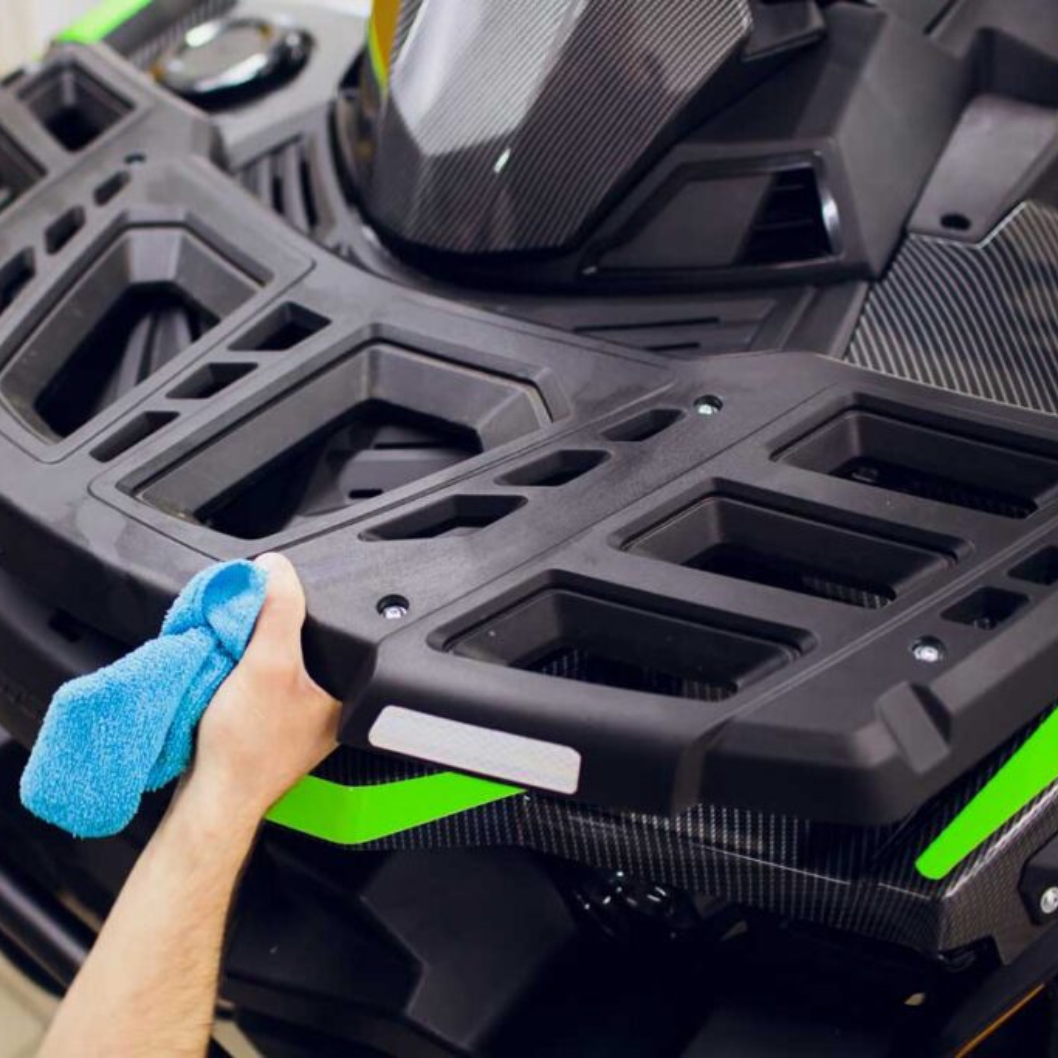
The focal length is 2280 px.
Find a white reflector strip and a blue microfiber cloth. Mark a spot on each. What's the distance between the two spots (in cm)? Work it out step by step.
White reflector strip: at (477, 748), depth ≈ 111.3 cm
Blue microfiber cloth: at (140, 708), depth ≈ 115.1 cm
Gap across the image ≈ 16.9 cm
Depth gap = 115.1 - 111.3 = 3.8 cm
Straight-line distance = √(gap across the image² + depth gap²) = √(16.9² + 3.8²) = 17.3 cm
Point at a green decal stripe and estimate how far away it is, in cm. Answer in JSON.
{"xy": [380, 806], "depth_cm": 121.7}
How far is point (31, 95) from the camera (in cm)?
167.3
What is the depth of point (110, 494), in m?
1.259
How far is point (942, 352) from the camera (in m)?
1.286
